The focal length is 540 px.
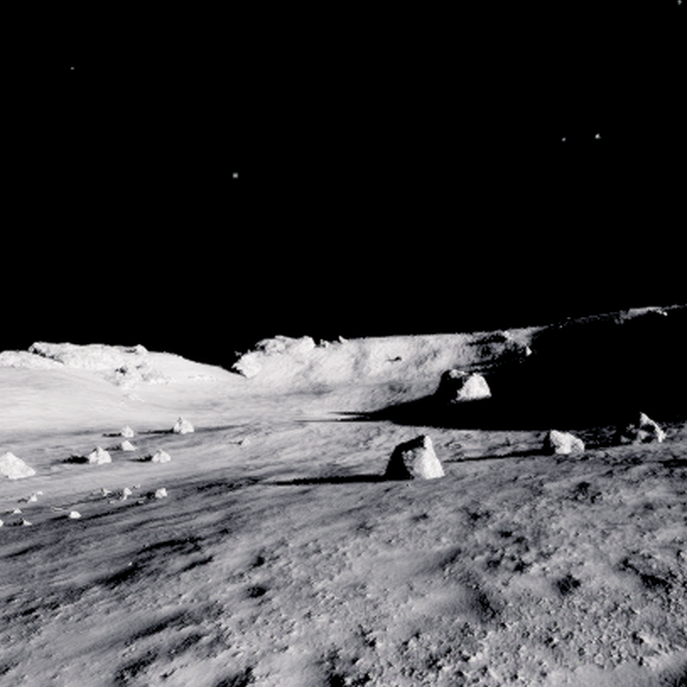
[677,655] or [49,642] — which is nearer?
[677,655]

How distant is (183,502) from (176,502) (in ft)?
0.93

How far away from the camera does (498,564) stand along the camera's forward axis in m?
7.19

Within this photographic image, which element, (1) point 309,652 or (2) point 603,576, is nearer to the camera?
(1) point 309,652

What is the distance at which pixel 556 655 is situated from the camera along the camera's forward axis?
4675 mm

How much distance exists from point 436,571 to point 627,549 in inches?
109

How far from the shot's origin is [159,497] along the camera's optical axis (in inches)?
679

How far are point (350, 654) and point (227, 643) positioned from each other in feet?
4.82

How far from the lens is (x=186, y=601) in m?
7.10

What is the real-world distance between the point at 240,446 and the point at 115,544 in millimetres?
23680

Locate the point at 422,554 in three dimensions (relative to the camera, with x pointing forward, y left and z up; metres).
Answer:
(8.01, -1.25, -3.36)

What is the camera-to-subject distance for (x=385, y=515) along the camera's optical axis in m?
10.6

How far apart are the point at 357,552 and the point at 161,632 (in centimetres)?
327

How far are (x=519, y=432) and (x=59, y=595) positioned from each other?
90.8 ft

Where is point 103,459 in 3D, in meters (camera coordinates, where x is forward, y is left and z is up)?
(30.24, 13.08, -6.73)

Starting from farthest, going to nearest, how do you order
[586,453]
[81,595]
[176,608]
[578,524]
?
[586,453]
[578,524]
[81,595]
[176,608]

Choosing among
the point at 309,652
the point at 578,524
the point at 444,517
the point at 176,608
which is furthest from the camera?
the point at 444,517

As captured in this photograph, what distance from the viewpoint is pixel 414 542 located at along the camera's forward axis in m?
8.64

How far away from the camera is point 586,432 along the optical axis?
26.8 m

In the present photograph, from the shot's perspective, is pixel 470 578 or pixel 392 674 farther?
pixel 470 578

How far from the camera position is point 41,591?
821 cm

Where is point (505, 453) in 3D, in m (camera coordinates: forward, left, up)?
(21.82, -6.86, -4.77)

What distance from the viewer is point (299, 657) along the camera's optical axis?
5.27 metres
